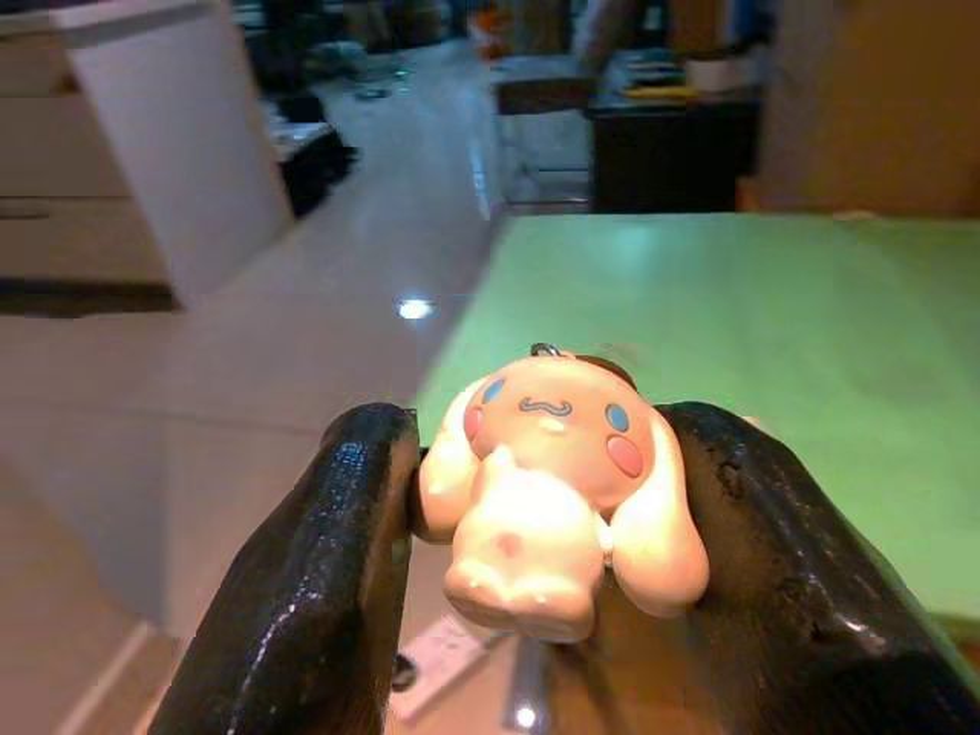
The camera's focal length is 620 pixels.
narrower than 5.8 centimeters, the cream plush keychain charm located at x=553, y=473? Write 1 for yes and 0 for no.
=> 1
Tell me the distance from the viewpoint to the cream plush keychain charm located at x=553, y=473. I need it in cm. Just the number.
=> 8
